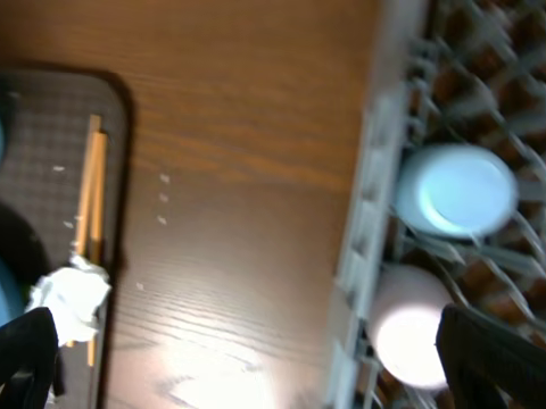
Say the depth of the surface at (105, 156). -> 35.9 cm
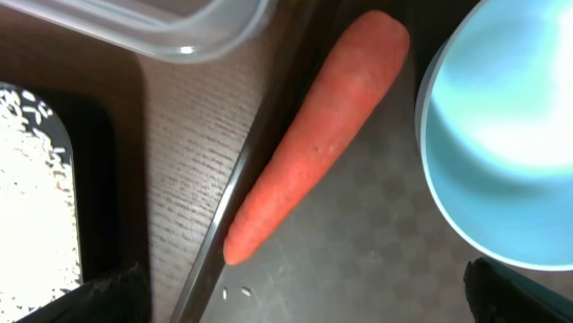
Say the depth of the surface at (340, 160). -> 17.5 cm
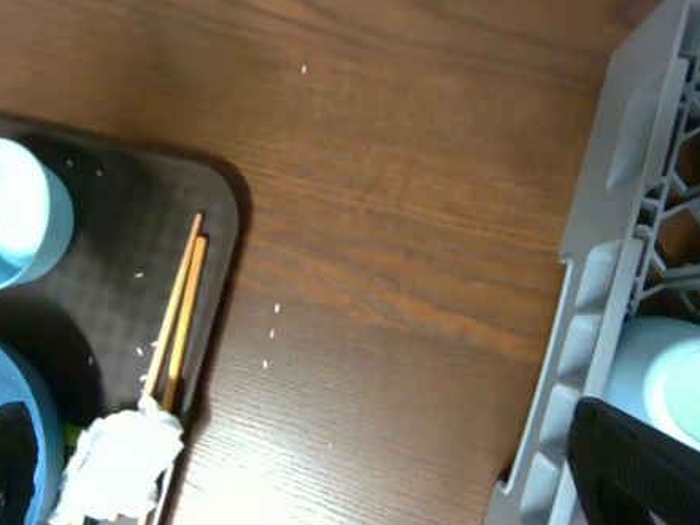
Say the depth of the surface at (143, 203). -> 39.9 cm
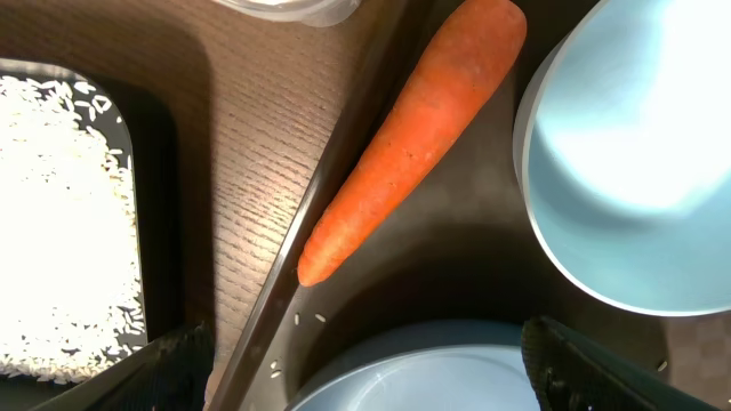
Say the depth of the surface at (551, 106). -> 15.4 cm
